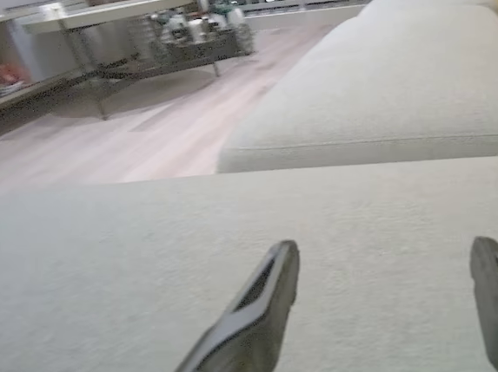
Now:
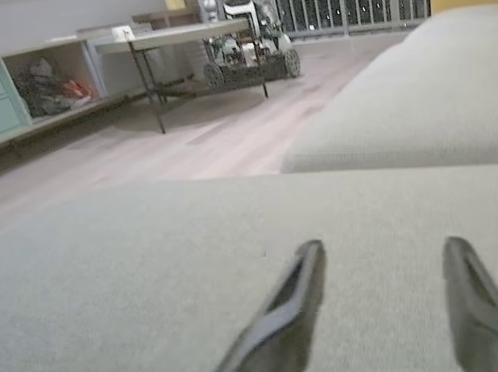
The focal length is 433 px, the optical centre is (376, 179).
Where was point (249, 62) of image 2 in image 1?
[197, 39]
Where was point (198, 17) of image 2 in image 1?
out of view
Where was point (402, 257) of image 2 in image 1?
[329, 295]
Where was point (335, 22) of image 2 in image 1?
out of view
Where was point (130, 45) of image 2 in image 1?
[61, 24]
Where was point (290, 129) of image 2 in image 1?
[243, 111]
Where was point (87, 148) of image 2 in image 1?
[21, 138]
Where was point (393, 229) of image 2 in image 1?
[322, 254]
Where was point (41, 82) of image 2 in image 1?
out of view
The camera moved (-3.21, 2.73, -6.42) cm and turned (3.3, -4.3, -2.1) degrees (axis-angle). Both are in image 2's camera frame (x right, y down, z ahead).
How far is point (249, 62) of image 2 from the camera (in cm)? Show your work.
Same point in image 1: (197, 39)
Lens distortion: small
Without the rotation = (197, 39) rotated by (-3.3, 4.3, 2.1) degrees = (241, 64)
Disparity in x = 241 - 249 = -8 px, too small to triangulate
Depth ~ 301.0 cm
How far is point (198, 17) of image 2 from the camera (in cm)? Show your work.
Same point in image 1: out of view, so can't triangulate
Depth ~ 320.1 cm
